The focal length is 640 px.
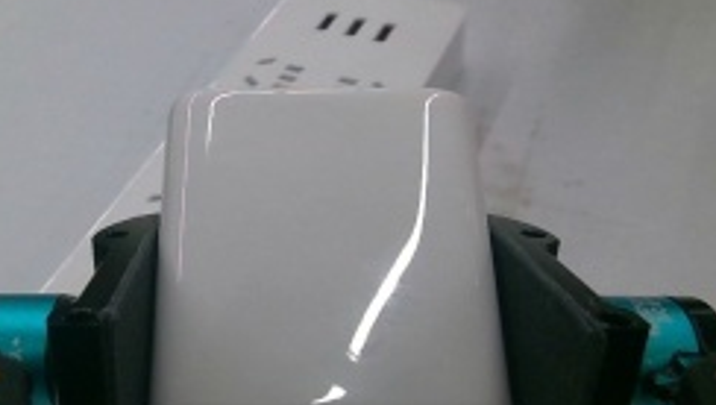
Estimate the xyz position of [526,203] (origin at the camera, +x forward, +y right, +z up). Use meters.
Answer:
(0.264, 0.065, -0.001)

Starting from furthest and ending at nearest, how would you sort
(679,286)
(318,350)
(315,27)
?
(315,27), (679,286), (318,350)

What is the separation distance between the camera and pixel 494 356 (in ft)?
0.32

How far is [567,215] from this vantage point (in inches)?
10.22

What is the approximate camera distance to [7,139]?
1.011 ft

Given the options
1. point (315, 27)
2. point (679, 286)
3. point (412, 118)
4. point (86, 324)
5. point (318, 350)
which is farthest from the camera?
point (315, 27)

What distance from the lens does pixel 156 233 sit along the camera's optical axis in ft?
0.36

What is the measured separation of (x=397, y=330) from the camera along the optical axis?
96 millimetres

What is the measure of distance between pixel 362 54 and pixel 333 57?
1.3 centimetres

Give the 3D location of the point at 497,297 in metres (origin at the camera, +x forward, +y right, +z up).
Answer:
(0.102, 0.021, -0.015)

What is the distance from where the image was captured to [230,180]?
11.0 cm

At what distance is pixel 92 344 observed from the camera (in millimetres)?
72

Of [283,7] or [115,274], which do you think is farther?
[283,7]

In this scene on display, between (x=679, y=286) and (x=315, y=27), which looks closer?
(x=679, y=286)

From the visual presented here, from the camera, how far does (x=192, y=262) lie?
0.10 meters

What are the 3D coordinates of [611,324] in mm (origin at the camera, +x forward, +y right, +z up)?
(79, 29, -15)

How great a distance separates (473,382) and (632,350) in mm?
24

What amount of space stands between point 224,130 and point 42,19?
32.3cm

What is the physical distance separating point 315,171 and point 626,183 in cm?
19.1

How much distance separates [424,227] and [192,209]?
0.04 metres

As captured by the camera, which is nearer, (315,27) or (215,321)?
(215,321)

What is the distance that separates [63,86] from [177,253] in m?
0.28

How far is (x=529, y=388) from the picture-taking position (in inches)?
3.60
